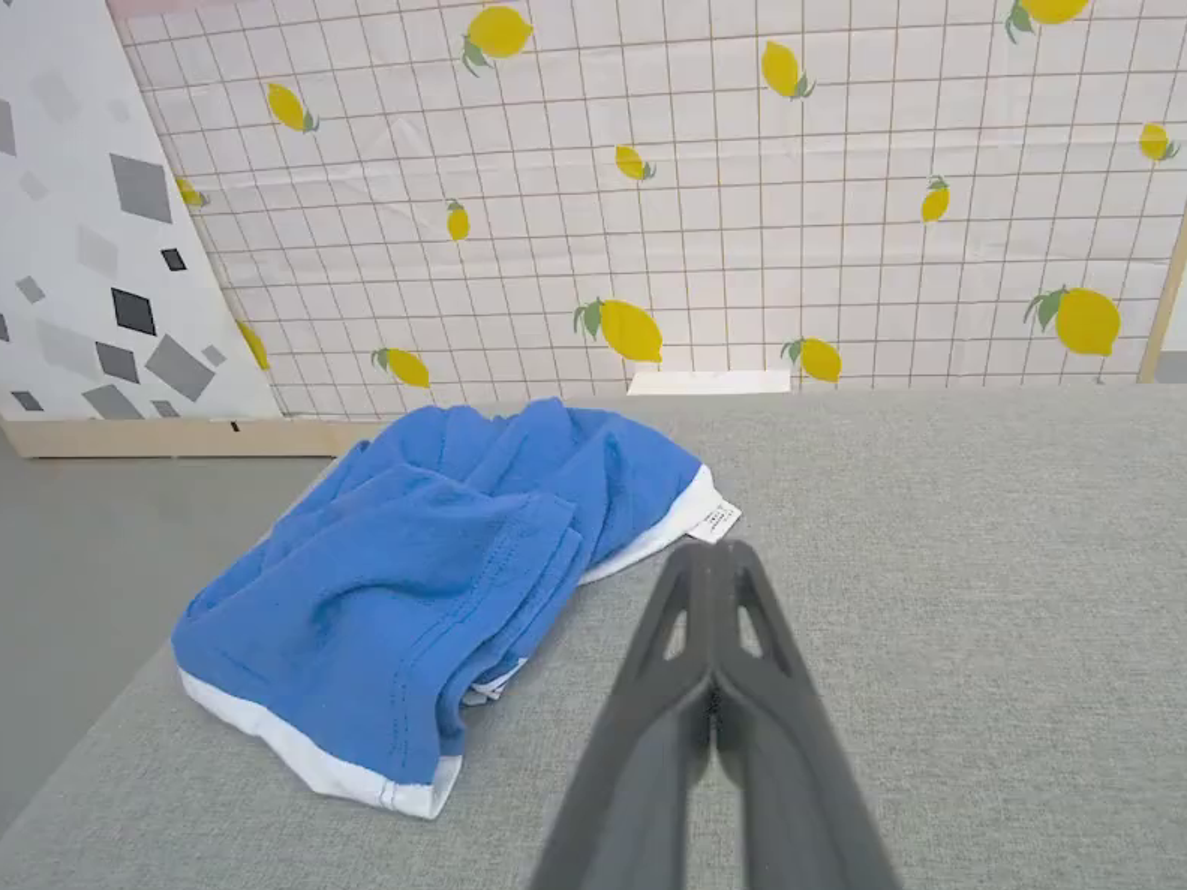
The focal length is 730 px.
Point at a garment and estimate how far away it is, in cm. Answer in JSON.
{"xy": [390, 604], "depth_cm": 25.8}
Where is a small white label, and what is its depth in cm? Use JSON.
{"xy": [717, 519], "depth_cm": 35.3}
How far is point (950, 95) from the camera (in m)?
0.772
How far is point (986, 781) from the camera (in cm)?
23.7
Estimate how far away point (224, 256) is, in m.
0.969
